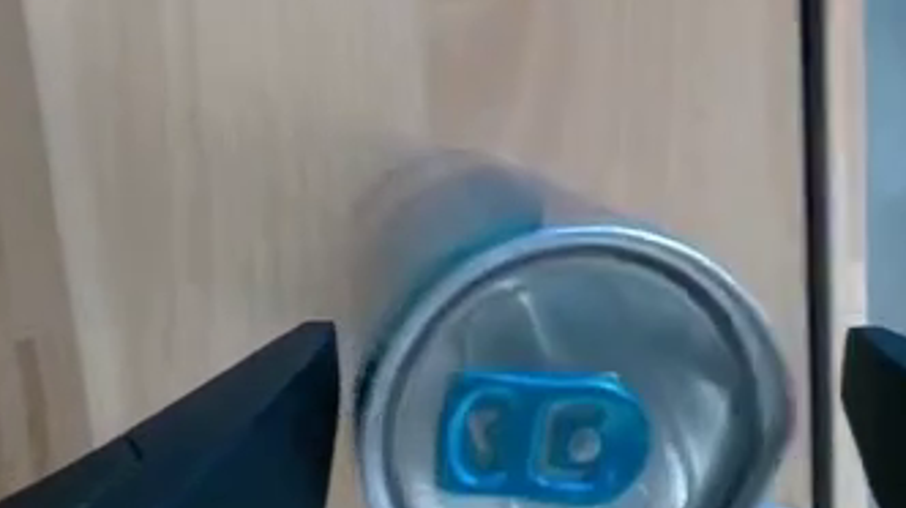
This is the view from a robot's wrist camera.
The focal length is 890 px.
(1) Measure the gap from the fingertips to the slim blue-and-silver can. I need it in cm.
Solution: 0.8 cm
